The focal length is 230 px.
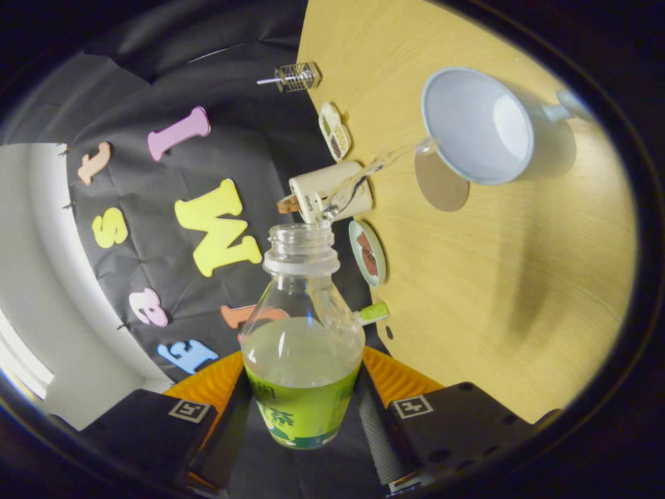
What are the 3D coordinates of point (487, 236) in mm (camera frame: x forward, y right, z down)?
(216, 182, -18)

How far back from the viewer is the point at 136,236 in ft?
2.301

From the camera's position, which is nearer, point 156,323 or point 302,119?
point 302,119

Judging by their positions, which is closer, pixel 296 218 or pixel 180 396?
pixel 180 396

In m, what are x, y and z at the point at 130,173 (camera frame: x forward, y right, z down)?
(0.620, -0.848, -0.390)

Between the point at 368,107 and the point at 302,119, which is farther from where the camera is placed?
the point at 302,119

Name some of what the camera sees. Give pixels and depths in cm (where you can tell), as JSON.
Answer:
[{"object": "cup", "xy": [481, 130]}, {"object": "tilted bottle", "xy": [301, 363], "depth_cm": 8.2}, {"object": "pale wood-grain table", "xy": [481, 291], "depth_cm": 25.1}, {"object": "plain white wall", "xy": [24, 228]}]

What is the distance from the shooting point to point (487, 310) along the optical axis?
0.786ft

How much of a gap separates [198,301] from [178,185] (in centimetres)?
55.7

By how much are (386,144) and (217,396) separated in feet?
1.541

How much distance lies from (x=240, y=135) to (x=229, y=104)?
0.172 meters

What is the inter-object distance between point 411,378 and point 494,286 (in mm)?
210

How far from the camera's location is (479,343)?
0.265 metres

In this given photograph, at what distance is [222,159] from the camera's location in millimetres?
669

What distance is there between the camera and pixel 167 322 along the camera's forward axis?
2.705 feet

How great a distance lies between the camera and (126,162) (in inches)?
23.54

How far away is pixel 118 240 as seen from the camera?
66.8 centimetres

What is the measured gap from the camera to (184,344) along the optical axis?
865 mm
